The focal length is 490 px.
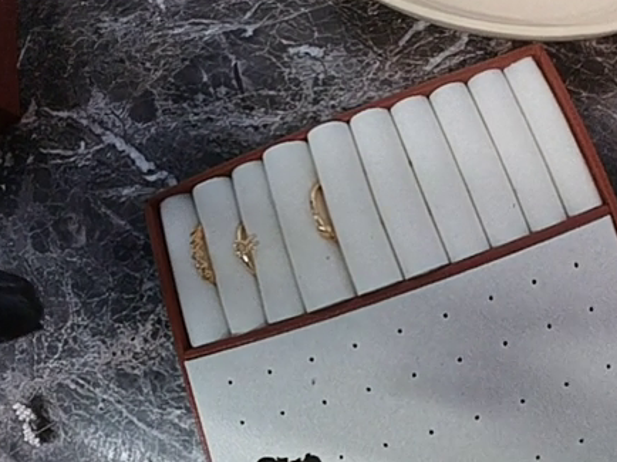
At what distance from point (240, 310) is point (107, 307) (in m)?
0.078

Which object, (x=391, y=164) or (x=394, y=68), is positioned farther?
(x=394, y=68)

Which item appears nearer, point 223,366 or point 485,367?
point 485,367

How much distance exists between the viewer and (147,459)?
0.184 metres

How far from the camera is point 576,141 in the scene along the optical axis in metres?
0.141

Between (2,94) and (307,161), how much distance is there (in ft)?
0.634

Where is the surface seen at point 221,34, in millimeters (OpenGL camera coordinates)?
(-40, 91, -210)

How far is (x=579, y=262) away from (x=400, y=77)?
0.319 feet

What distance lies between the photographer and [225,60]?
0.207 meters

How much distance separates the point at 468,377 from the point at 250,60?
6.06 inches

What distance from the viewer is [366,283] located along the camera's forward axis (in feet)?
0.487

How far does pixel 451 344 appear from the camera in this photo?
13.9cm

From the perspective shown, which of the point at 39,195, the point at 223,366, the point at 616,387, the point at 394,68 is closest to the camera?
the point at 616,387

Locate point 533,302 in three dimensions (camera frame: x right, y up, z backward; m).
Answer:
(0.067, -0.021, -0.134)

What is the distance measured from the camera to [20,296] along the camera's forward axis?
95mm

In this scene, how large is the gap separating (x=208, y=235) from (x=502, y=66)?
11.8 centimetres

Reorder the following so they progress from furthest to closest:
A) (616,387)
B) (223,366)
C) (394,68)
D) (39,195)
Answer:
1. (39,195)
2. (394,68)
3. (223,366)
4. (616,387)

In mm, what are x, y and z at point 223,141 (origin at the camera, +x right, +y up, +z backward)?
(-35, 37, -199)

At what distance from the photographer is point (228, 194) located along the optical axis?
17.0 cm

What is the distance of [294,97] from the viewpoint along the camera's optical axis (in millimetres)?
193

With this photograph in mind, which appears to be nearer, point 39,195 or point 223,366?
point 223,366

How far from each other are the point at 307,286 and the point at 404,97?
70 mm

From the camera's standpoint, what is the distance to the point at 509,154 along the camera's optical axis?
0.478 ft
